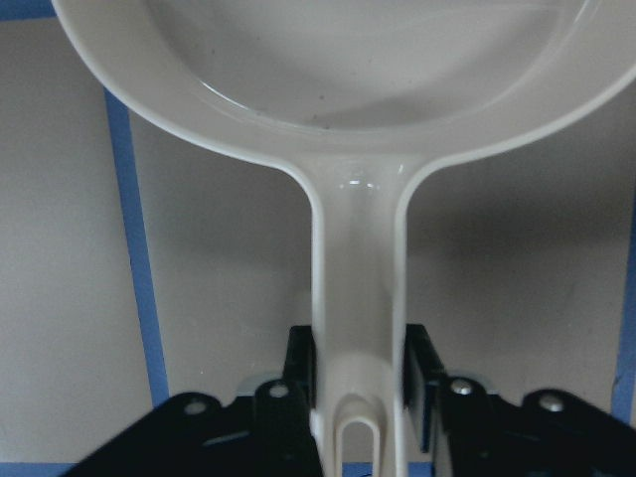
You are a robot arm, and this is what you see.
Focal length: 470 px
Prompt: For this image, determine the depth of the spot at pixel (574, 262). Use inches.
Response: 8.5 in

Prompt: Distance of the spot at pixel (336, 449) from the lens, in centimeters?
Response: 15.9 cm

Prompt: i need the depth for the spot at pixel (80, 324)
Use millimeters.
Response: 236 mm

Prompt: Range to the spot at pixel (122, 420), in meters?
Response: 0.248 m

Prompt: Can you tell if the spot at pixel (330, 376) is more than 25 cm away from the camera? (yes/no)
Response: no

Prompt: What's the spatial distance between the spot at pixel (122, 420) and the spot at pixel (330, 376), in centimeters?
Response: 15.0 cm

